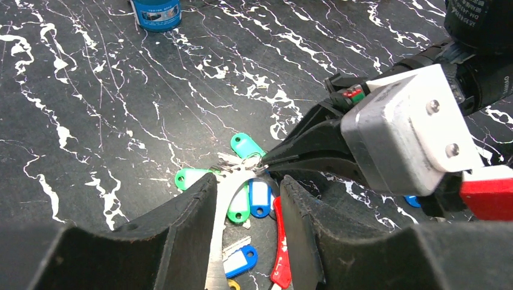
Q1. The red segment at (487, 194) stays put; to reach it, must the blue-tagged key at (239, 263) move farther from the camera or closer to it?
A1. closer

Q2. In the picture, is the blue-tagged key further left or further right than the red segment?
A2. left

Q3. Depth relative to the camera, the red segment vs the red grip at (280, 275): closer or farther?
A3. closer

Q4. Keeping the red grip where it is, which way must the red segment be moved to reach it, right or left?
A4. left

